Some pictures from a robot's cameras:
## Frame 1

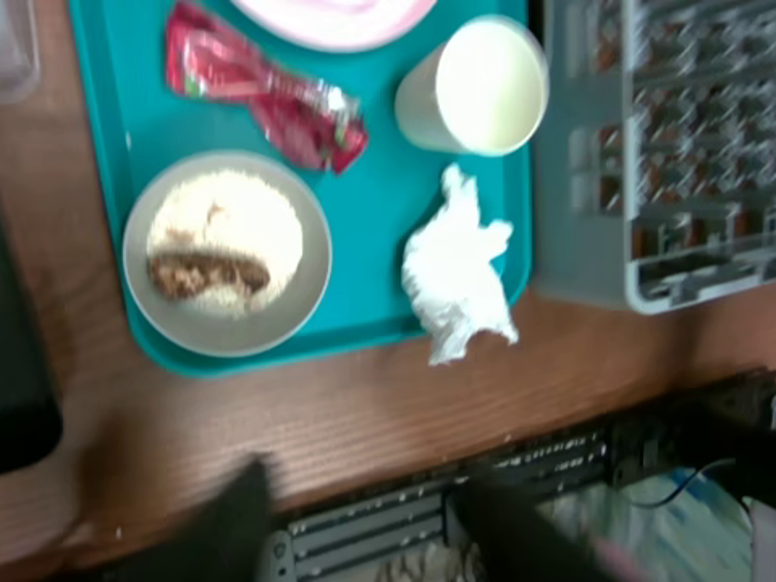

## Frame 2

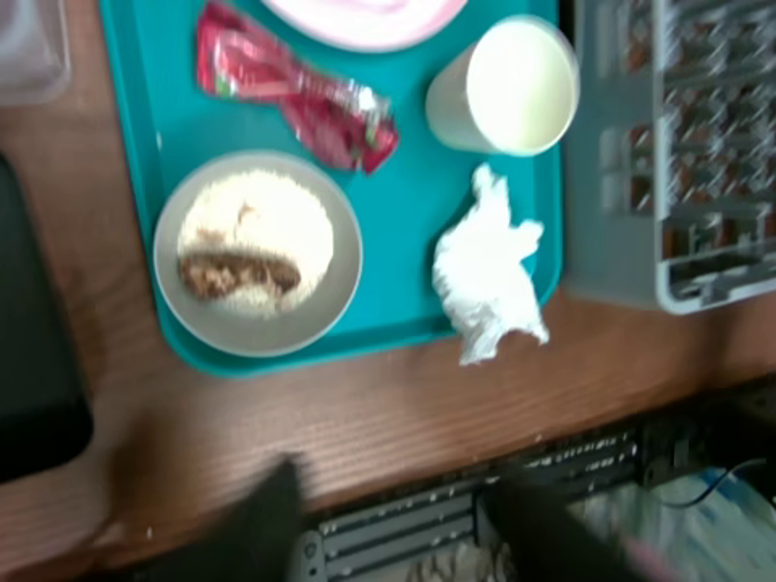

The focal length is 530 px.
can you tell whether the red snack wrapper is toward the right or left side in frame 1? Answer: left
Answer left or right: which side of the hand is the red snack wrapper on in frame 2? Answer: left
